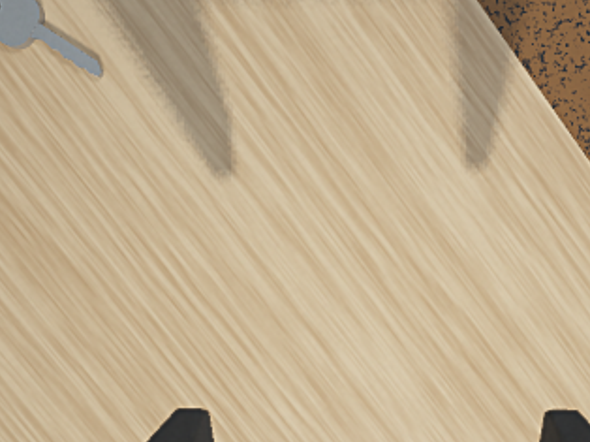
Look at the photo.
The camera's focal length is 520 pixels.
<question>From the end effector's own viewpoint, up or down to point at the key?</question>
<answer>Go up to aim at the key.</answer>
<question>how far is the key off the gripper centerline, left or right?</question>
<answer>12.6 cm left, approximately.</answer>
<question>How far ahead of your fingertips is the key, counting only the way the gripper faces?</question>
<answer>About 10.6 cm.</answer>
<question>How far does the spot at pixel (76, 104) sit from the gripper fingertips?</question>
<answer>The fingertips are 16.3 cm from the spot at pixel (76, 104).</answer>
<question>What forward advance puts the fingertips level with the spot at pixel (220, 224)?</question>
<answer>Roughly 8.7 cm ahead of the tips.</answer>
